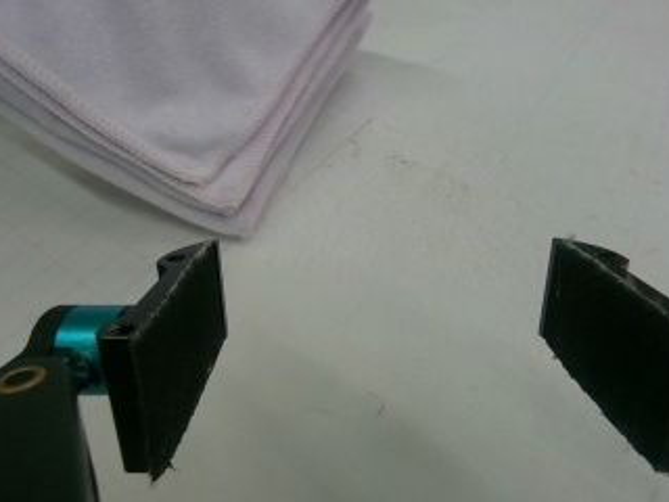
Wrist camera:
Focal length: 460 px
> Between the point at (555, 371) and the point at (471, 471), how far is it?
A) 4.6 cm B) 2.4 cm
A)
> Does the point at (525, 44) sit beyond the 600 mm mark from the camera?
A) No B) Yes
A)
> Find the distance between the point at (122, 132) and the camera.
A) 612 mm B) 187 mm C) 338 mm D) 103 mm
B)
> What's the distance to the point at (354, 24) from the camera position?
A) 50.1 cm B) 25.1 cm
B)
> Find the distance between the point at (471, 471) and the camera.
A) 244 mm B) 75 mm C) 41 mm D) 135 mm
D)
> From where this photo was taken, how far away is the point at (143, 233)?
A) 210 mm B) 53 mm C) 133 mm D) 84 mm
A)
